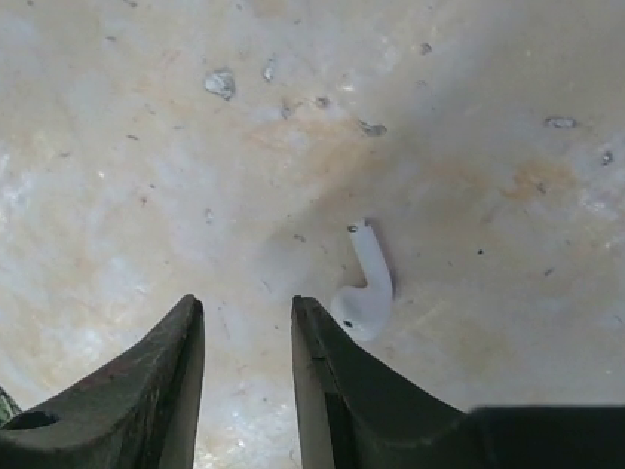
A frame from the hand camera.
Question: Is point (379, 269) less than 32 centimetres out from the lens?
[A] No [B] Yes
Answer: B

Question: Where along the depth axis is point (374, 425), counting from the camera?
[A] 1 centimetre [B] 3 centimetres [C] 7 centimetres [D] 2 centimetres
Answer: C

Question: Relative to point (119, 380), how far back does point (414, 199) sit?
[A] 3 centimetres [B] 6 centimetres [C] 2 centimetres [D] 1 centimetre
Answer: B

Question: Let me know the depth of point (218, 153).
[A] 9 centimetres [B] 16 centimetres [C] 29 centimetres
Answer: B

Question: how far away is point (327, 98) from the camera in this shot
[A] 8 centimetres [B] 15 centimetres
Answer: B

